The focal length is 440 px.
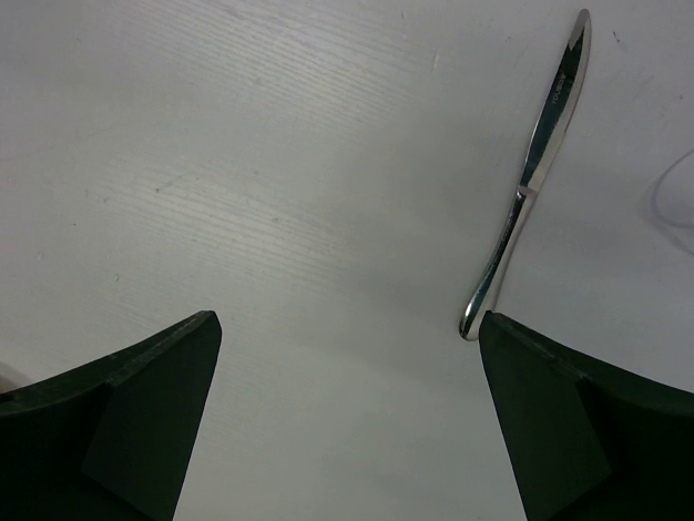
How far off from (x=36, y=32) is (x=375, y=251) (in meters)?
0.23

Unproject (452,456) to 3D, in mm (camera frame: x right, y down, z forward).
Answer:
(74, 137, 304)

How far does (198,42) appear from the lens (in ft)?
0.78

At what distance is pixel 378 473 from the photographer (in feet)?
1.03

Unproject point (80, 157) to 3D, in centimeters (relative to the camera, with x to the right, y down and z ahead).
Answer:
(-16.2, -6.2, 26.3)

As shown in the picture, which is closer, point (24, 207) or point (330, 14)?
point (330, 14)

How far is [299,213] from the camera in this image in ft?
0.86

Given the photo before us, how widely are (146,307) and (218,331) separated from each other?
163 millimetres

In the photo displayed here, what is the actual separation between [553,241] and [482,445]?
0.15 m

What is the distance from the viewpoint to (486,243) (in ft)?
0.84

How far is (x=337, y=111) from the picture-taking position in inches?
9.54

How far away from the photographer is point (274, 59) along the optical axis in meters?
0.24

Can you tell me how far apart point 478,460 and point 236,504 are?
0.612ft

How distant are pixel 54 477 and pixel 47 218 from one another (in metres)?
0.26

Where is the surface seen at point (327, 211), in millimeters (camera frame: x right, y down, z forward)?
(-11, -29, 260)

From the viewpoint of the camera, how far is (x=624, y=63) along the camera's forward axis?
0.22m

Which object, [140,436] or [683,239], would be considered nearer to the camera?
[140,436]

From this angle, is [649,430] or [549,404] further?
[549,404]

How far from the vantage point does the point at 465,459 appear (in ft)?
1.00

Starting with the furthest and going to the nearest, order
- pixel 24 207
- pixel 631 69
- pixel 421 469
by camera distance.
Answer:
1. pixel 421 469
2. pixel 24 207
3. pixel 631 69

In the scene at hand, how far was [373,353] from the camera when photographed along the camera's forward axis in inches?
11.24

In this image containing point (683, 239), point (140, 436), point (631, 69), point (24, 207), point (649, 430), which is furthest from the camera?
point (24, 207)
